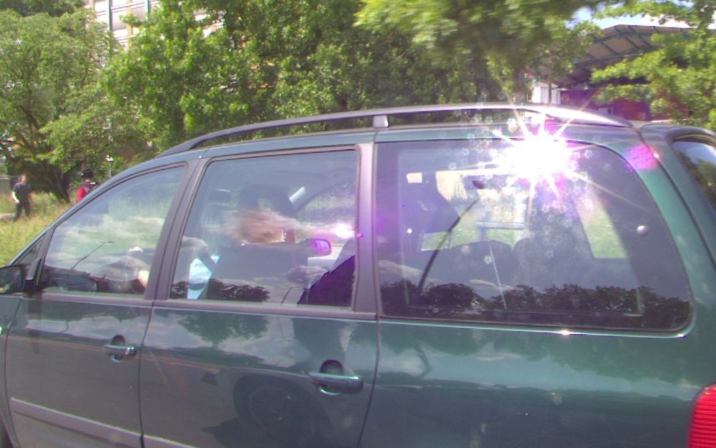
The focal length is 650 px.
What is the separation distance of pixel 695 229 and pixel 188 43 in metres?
17.2

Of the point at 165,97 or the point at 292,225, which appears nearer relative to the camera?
the point at 292,225

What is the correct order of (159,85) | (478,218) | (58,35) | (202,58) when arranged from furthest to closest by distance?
(58,35) > (202,58) > (159,85) > (478,218)

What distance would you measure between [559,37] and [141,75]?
43.8 ft

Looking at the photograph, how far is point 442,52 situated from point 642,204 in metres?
3.77

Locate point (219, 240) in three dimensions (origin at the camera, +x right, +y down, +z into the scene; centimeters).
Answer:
(-51, 6, 251)

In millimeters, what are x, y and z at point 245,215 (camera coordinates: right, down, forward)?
(-482, -38, 2932)

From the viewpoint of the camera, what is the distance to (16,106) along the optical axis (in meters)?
29.9

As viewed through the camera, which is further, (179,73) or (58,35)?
(58,35)

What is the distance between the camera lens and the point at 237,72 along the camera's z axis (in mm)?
16393

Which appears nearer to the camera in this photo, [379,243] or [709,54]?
[379,243]

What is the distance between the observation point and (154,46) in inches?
618

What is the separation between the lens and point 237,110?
51.9 feet

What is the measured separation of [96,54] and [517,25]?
2898 centimetres

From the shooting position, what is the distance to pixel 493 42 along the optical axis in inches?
192

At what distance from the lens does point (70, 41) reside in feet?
84.6

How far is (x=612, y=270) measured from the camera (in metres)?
2.84

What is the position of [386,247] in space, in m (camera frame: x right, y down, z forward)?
(0.14, 0.11, 3.02)

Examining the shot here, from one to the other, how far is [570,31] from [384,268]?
97.7 inches

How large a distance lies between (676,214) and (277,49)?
19812mm

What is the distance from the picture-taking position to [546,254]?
8.20 feet

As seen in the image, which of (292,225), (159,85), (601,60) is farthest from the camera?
(601,60)

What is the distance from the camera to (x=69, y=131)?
2469cm
